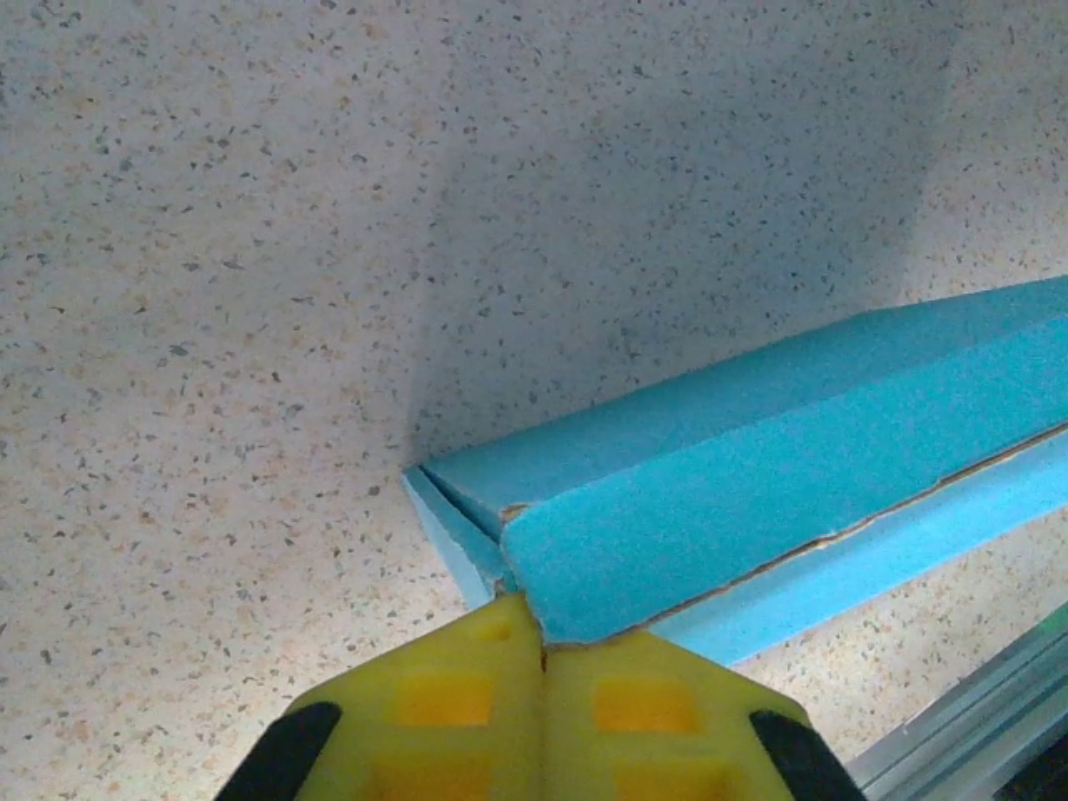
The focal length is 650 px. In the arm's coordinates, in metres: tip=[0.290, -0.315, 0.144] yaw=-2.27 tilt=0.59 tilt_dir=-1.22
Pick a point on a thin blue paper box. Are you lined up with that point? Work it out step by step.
Thin blue paper box: pixel (736, 501)
Spot straight below the gripper: (421, 514)
Error right in the picture ≈ 0.028 m
Error up in the picture ≈ 0.020 m
Picture right, in the arm's axes = (cos(yaw), sin(yaw)) = (cos(-2.27), sin(-2.27)) = (-0.644, -0.765)
Picture up, in the arm's axes = (-sin(yaw), cos(yaw)) = (0.765, -0.644)
Move = error right × picture right + error up × picture up = 0.028 × (-0.644, -0.765) + 0.020 × (0.765, -0.644) = (-0.003, -0.034) m
New position = tip + move = (0.290, -0.315) + (-0.003, -0.034) = (0.287, -0.349) m
Length of the move = √((-0.003)² + (-0.034)²) = 0.034 m
Lined up (within 0.02 m)? 0.034 ≥ 0.02, so no
